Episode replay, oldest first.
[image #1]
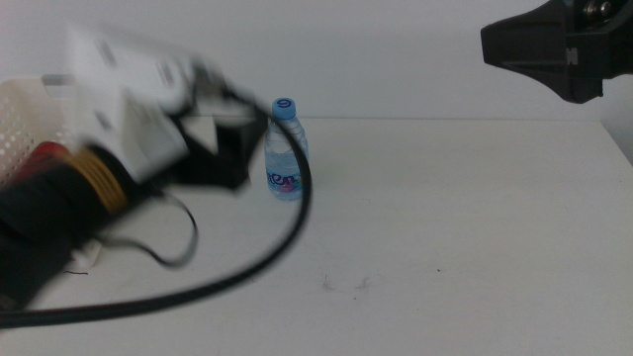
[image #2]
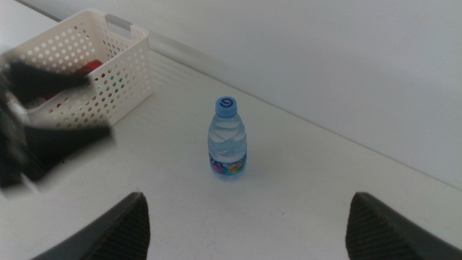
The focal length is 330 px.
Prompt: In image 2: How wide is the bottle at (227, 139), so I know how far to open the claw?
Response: 62 mm

